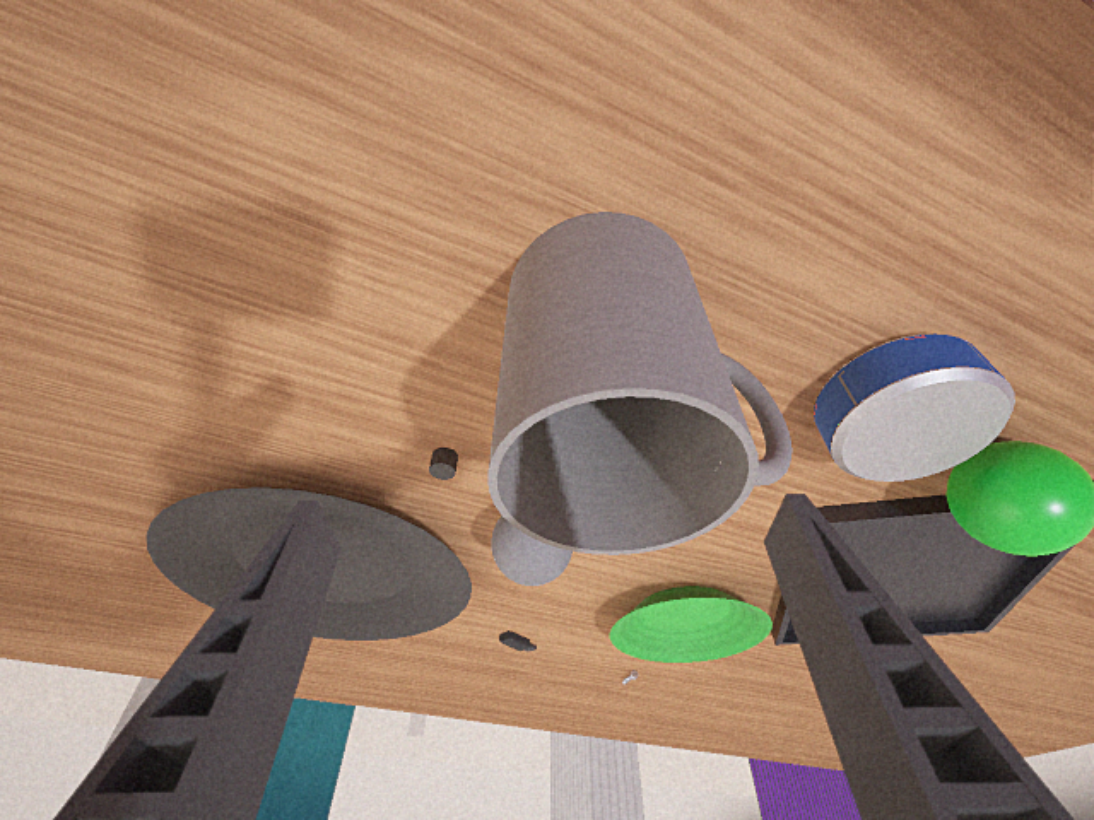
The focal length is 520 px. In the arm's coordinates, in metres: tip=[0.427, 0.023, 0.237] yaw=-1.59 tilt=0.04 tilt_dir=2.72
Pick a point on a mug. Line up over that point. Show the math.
Mug: at (623, 453)
Where the gripper would land: (552, 220)
Offset right in the image ≈ 0.032 m
Offset up in the image ≈ -0.081 m
Image right, in the arm's axes = (cos(yaw), sin(yaw)) = (cos(-1.59), sin(-1.59)) = (-0.019, -1.000)
Image up, in the arm's axes = (-sin(yaw), cos(yaw)) = (1.000, -0.019)
Move = offset right * image right + offset up * image up = 0.032 * (-0.019, -1.000) + (-0.081) * (1.000, -0.019) = (-0.082, -0.030) m
Target = tip + move = (0.427, 0.023) + (-0.082, -0.030) = (0.345, -0.007) m
Length of the move = sqrt((-0.082)^2 + (-0.030)^2) = 0.087 m
Lined up before moving (within 0.02 m)? 0.087 >= 0.02, so no
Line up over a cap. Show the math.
Cap: at (443, 463)
Where the gripper would land: (552, 220)
Offset right in the image ≈ -0.069 m
Offset up in the image ≈ -0.149 m
Image right, in the arm's axes = (cos(yaw), sin(yaw)) = (cos(-1.59), sin(-1.59)) = (-0.019, -1.000)
Image up, in the arm's axes = (-sin(yaw), cos(yaw)) = (1.000, -0.019)
Move = offset right * image right + offset up * image up = -0.069 * (-0.019, -1.000) + (-0.149) * (1.000, -0.019) = (-0.148, 0.072) m
Target = tip + move = (0.427, 0.023) + (-0.148, 0.072) = (0.279, 0.095) m
Length of the move = sqrt((-0.148)^2 + 0.072^2) = 0.165 m
Lined up before moving (within 0.02 m)? 0.165 >= 0.02, so no
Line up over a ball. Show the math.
Ball: at (525, 556)
Where the gripper would land: (552, 220)
Offset right in the image ≈ -0.019 m
Offset up in the image ≈ -0.197 m
Image right, in the arm's axes = (cos(yaw), sin(yaw)) = (cos(-1.59), sin(-1.59)) = (-0.019, -1.000)
Image up, in the arm's axes = (-sin(yaw), cos(yaw)) = (1.000, -0.019)
Move = offset right * image right + offset up * image up = -0.019 * (-0.019, -1.000) + (-0.197) * (1.000, -0.019) = (-0.197, 0.023) m
Target = tip + move = (0.427, 0.023) + (-0.197, 0.023) = (0.230, 0.046) m
Length of the move = sqrt((-0.197)^2 + 0.023^2) = 0.198 m
Lined up before moving (within 0.02 m)? 0.198 >= 0.02, so no
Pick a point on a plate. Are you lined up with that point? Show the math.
Plate: at (368, 578)
Where the gripper would land: (552, 220)
Offset right in the image ≈ -0.162 m
Offset up in the image ≈ -0.315 m
Image right, in the arm's axes = (cos(yaw), sin(yaw)) = (cos(-1.59), sin(-1.59)) = (-0.019, -1.000)
Image up, in the arm's axes = (-sin(yaw), cos(yaw)) = (1.000, -0.019)
Move = offset right * image right + offset up * image up = -0.162 * (-0.019, -1.000) + (-0.315) * (1.000, -0.019) = (-0.312, 0.168) m
Target = tip + move = (0.427, 0.023) + (-0.312, 0.168) = (0.115, 0.191) m
Length of the move = sqrt((-0.312)^2 + 0.168^2) = 0.354 m
Lined up (within 0.02 m)? 0.354 >= 0.02, so no
